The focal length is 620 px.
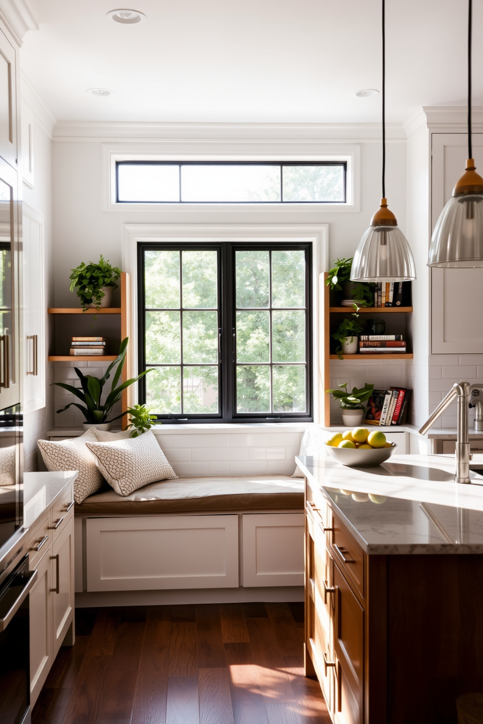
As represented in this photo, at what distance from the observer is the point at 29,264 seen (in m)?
3.70

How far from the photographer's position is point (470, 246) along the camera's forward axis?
5.73 feet

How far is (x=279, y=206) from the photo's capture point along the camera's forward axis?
4.52m

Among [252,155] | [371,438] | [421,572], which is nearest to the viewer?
[421,572]

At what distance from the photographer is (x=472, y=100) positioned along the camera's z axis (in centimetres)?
407

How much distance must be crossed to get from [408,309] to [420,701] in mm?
3067

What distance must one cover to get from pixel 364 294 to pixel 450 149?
110 centimetres

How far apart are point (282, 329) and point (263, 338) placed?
6.3 inches

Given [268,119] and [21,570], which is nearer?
[21,570]

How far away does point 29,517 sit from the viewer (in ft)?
7.86

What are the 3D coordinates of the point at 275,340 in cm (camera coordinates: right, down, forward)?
(26, -16, 468)

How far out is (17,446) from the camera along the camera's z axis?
2168 mm

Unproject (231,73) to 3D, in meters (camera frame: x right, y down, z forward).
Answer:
(-0.06, -1.65, 3.55)

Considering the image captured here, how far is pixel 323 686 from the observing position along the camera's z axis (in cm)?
242

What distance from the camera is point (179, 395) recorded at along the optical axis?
4.64 meters

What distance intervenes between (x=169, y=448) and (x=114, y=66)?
2.45m

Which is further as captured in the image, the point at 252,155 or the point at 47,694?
the point at 252,155

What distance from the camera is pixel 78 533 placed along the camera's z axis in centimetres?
370

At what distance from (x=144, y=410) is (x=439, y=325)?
82.2 inches

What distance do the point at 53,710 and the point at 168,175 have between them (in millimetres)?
3450

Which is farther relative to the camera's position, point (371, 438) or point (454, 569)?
point (371, 438)

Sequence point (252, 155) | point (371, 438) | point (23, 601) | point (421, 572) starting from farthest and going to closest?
point (252, 155), point (371, 438), point (23, 601), point (421, 572)

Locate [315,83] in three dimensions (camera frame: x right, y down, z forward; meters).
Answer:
(0.44, -1.66, 3.70)
